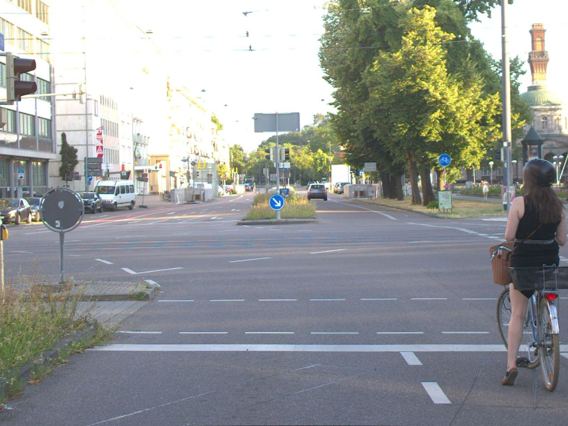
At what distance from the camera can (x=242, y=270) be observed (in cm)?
2244

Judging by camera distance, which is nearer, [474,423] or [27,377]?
[474,423]

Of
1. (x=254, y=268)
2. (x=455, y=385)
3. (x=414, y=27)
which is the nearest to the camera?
(x=455, y=385)

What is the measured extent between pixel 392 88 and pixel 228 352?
5588cm

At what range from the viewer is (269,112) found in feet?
174

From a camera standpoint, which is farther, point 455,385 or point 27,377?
point 455,385

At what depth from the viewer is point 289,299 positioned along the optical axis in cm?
1714

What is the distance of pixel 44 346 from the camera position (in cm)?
997

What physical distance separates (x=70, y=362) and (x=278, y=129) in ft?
142

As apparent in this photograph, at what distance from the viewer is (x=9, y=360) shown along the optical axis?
9.31 metres

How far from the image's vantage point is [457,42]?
70.3 meters

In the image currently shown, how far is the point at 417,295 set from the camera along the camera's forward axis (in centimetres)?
1762

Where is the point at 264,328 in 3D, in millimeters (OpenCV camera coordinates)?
(-221, 1288, 13625)

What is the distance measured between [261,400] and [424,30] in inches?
2321

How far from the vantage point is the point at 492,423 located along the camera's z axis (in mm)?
8044

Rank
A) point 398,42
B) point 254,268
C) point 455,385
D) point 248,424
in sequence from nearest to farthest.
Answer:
point 248,424, point 455,385, point 254,268, point 398,42

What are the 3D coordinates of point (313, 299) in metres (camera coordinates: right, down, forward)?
(0.42, 1.21, 17.09)

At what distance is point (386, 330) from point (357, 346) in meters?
1.37

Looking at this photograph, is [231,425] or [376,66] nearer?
[231,425]

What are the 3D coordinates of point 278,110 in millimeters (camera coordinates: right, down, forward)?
(-224, -4440, 53077)

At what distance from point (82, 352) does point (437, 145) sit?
189 feet

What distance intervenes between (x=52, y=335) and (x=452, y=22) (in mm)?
63865

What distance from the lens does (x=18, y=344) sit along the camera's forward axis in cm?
1003
